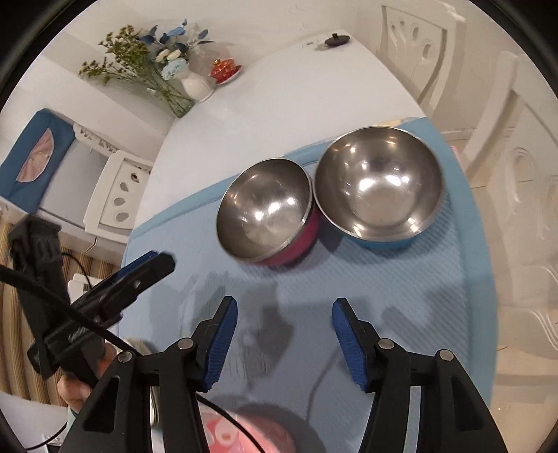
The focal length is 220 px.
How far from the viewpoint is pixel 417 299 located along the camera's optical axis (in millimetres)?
161

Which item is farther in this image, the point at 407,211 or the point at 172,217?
the point at 172,217

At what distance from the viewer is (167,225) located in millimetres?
405

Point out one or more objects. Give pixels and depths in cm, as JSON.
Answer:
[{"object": "pink bowl", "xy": [265, 209], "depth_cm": 24.9}]

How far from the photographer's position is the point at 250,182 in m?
0.24

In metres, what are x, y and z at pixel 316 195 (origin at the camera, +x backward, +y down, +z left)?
(-0.182, -0.045, -0.031)

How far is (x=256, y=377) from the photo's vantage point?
0.22 m

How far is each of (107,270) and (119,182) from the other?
1.08m

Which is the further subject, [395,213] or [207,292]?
[207,292]

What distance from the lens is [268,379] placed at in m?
0.21

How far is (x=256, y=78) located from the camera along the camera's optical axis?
480 mm

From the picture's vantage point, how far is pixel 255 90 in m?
0.45

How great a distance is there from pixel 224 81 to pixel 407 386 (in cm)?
82.5

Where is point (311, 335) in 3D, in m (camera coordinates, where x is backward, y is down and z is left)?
(-0.204, 0.091, -0.032)

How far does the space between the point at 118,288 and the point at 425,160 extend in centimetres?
26.2

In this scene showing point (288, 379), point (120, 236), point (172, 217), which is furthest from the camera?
point (120, 236)

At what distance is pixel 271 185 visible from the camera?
233mm

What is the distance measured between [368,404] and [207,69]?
976mm
